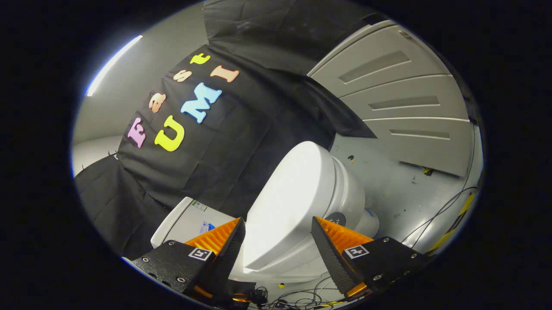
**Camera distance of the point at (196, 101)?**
946 mm

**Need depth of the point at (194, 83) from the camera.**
922 mm

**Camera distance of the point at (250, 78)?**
1006 mm

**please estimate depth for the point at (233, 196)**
1089 mm

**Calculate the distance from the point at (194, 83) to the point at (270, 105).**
793 mm

